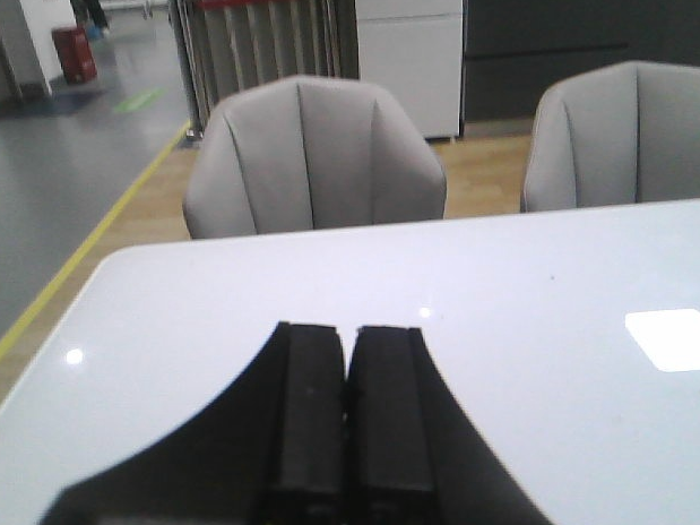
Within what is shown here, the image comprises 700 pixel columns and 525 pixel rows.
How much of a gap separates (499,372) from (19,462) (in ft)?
1.50

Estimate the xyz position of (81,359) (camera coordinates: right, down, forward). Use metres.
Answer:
(-0.301, 0.108, 0.633)

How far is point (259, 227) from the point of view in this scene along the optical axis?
108.9 cm

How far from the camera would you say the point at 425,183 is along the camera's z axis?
102.5 centimetres

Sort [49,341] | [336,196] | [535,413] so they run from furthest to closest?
1. [336,196]
2. [49,341]
3. [535,413]

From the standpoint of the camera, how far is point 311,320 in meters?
0.66

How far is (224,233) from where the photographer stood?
39.92 inches

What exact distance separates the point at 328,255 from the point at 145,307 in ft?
0.83

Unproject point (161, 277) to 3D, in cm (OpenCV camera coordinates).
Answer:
(-26.2, 2.1, 77.3)

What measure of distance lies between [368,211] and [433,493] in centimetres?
104.4

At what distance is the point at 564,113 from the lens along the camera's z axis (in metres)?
0.98

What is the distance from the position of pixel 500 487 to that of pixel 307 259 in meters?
0.72

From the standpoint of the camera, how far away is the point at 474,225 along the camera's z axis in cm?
83.8

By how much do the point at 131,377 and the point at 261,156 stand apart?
565 mm

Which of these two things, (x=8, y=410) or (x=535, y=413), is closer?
(x=535, y=413)

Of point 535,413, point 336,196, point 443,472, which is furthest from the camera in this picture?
point 336,196

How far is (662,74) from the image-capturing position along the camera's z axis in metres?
0.99

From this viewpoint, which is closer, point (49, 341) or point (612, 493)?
point (612, 493)

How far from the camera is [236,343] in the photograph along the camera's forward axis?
0.64 metres

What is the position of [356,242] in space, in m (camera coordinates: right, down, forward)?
(0.010, -0.029, 0.822)

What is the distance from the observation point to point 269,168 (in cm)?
107.1

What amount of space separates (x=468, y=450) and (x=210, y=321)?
2.060ft

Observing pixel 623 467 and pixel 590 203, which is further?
pixel 590 203
